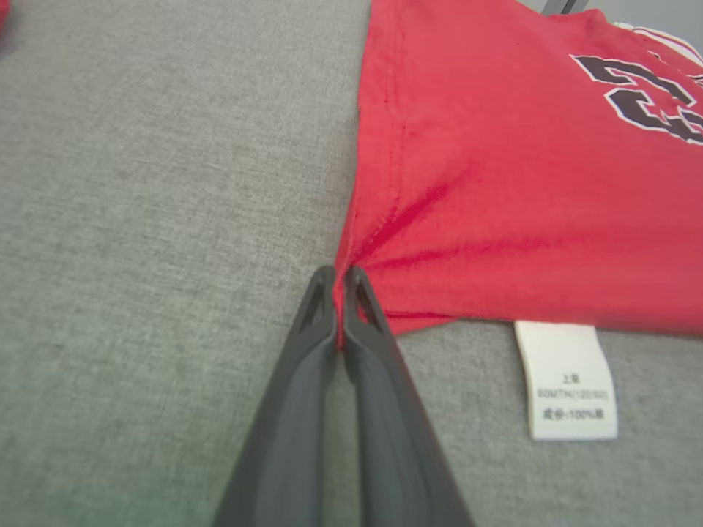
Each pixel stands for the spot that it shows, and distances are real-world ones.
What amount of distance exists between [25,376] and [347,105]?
141mm

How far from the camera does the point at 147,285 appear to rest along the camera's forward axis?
98 millimetres

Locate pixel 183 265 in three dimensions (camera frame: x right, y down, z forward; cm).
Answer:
(-4.8, 0.1, 10.3)

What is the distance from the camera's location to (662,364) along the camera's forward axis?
0.359 feet

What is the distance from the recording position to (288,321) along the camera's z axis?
99 millimetres

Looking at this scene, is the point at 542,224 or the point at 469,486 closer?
the point at 469,486

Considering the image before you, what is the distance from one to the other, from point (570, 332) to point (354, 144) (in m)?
0.098

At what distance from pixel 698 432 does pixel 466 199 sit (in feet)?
0.318

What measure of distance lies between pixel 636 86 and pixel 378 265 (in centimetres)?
21.8

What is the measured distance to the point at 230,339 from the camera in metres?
0.095

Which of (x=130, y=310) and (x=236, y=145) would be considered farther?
(x=236, y=145)

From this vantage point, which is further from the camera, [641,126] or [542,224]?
[641,126]

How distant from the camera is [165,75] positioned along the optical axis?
5.81 inches

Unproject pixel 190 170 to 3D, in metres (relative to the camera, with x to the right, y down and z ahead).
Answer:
(-0.054, -0.031, 0.120)

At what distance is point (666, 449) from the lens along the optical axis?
0.097 m

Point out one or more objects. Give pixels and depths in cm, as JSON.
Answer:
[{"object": "care label", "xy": [567, 380], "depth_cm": 9.8}]

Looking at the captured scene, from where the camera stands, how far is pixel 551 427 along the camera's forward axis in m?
0.093

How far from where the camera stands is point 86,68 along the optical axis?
14.4 cm
